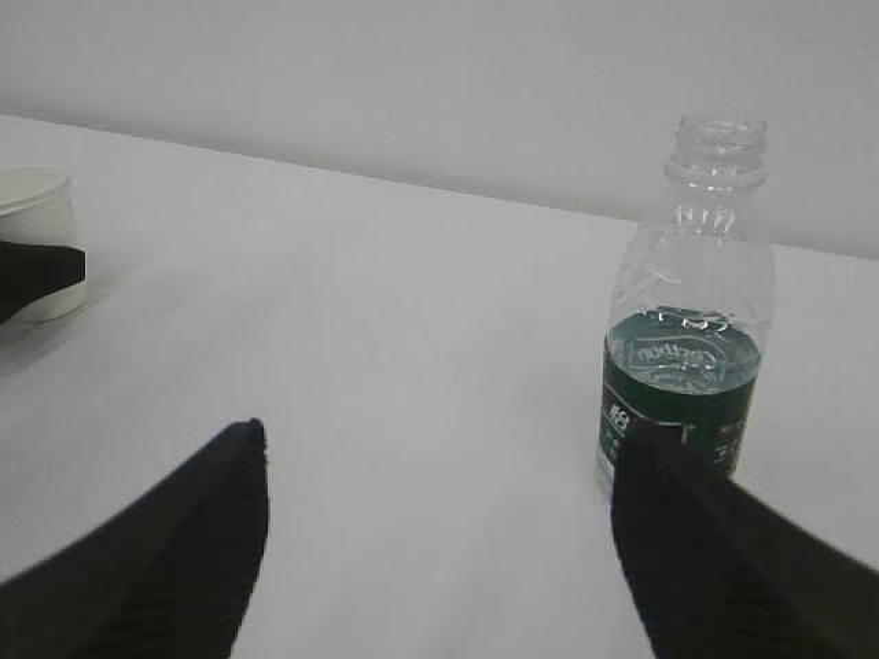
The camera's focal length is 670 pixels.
Question: Fingertips to the bottle seen at [686, 356], what's the distance?
A) 11.2 inches
B) 3.2 inches
C) 6.0 inches
D) 1.7 inches
Answer: C

Question: Fingertips to the cup seen at [35, 240], what's the distance?
A) 15.0 inches
B) 7.0 inches
Answer: A

